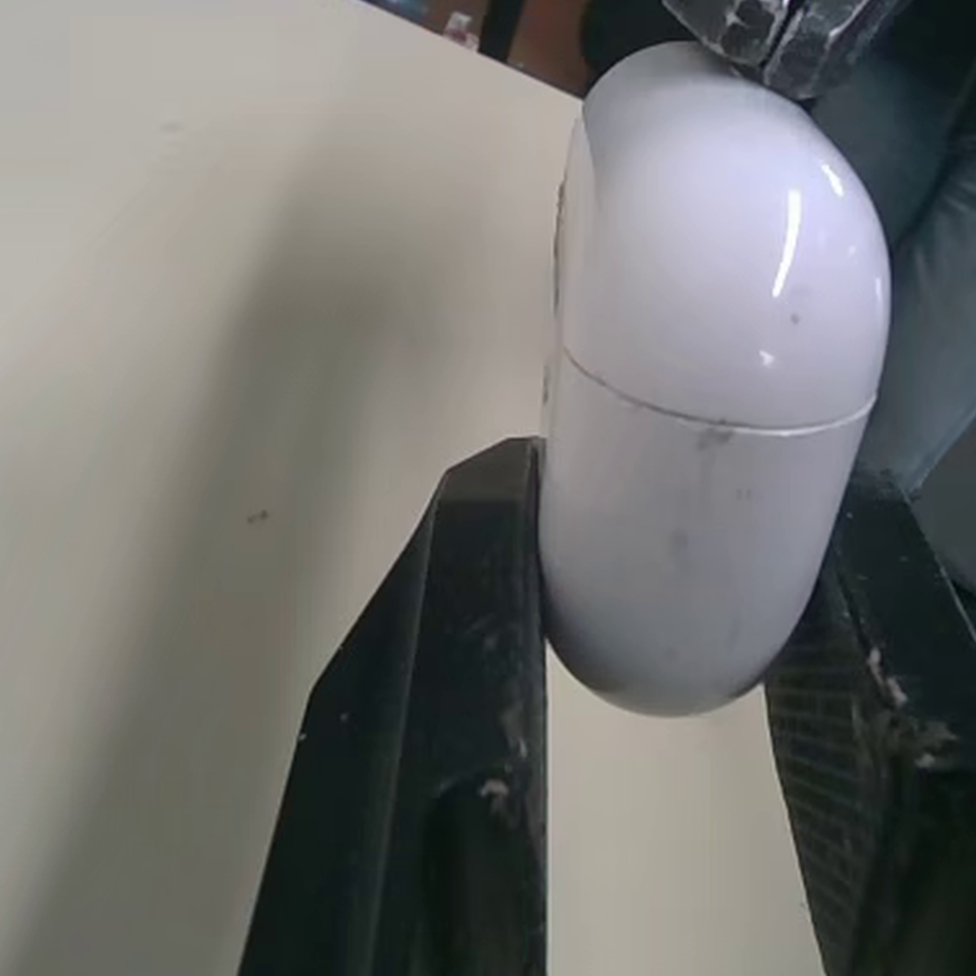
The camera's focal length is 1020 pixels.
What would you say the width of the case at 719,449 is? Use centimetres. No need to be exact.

2

